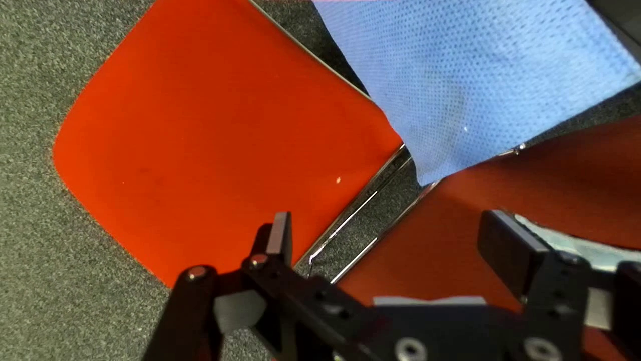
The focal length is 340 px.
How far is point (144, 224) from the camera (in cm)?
54.2
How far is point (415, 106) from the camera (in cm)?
25.9
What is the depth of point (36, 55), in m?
1.061
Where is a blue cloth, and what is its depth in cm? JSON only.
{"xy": [481, 75], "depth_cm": 19.2}
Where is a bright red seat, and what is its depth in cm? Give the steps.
Position in the image: (225, 140)
Endpoints: (109, 58), (318, 235)
Apparent size = √((318 - 109)² + (235 - 58)²) = 274 px
Real size ≈ 42.1 cm
Depth = focal length × real size / apparent size = 340 × 42.1 / 274 = 52.2 cm
